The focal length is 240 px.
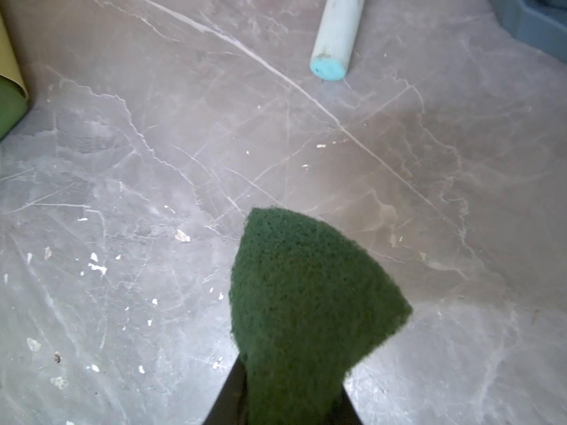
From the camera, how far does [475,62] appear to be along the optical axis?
15.5 cm

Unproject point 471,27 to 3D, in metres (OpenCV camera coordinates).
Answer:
(0.120, -0.111, 0.157)

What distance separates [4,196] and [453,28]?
1.516ft

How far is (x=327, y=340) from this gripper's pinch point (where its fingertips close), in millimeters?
36

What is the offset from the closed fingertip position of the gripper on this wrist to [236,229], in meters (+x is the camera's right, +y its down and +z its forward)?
(-0.036, -0.038, 0.095)

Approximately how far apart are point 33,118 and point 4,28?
0.432ft

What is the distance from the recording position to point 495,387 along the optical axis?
139mm

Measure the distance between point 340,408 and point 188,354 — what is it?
17.1 centimetres

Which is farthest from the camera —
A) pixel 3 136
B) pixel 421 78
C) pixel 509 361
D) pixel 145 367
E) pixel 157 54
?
pixel 3 136

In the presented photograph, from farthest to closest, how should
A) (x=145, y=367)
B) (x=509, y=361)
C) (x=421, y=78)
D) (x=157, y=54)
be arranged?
(x=157, y=54), (x=145, y=367), (x=421, y=78), (x=509, y=361)

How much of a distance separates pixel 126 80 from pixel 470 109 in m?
0.291

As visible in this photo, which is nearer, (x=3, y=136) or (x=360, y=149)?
(x=360, y=149)

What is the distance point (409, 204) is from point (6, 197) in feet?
1.378

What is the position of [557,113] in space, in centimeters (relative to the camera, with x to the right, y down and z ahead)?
(15.8, -5.3, 14.2)

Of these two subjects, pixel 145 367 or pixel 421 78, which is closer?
pixel 421 78

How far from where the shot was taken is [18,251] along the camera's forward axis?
0.846ft

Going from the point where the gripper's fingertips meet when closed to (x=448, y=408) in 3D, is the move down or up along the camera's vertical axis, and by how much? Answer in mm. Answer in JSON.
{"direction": "down", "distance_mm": 58}

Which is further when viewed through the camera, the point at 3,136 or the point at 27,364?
the point at 3,136

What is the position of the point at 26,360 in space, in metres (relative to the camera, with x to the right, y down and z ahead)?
(-0.269, 0.144, 0.242)

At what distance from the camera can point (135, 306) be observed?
210 millimetres

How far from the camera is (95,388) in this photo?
0.704 ft

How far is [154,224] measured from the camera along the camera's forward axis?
21.1cm

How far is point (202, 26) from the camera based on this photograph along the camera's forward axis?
0.214 meters

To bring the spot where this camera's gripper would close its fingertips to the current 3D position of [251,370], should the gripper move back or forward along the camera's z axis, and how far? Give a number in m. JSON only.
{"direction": "back", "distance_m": 0.028}

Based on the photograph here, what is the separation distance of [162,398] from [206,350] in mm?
58

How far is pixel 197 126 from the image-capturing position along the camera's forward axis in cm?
20.7

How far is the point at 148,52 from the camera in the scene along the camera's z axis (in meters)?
0.229
